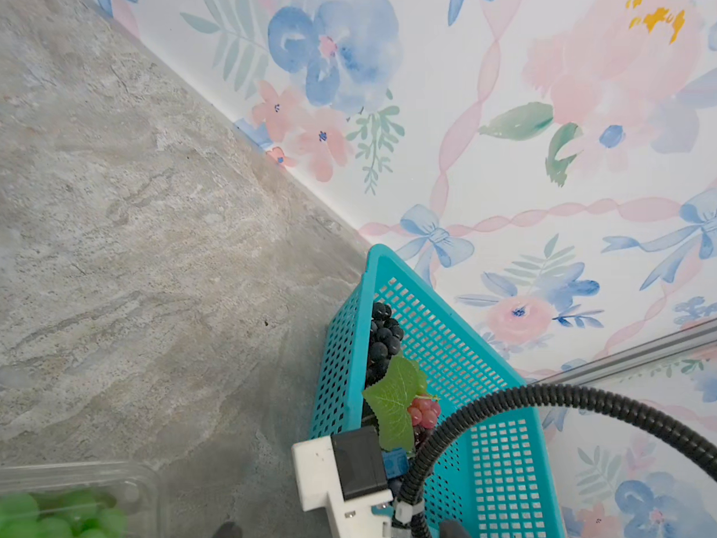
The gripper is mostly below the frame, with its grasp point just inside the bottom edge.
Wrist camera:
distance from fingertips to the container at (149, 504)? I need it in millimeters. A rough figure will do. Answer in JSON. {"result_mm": 226}
